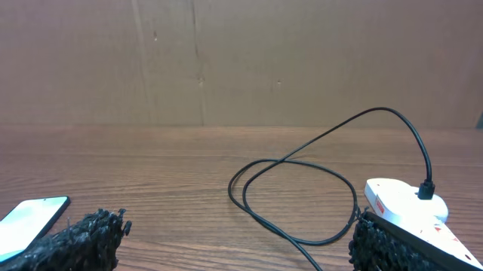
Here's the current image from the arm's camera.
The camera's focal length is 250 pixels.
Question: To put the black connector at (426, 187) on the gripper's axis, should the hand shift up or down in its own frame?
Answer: down

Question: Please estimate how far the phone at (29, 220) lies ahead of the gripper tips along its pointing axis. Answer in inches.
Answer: 7.1

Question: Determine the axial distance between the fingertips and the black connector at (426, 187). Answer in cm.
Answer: 17.4

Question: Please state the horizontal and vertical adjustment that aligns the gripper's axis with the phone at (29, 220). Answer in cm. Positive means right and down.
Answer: -29.0, 17.5

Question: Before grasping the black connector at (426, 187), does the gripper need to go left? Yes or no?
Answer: no

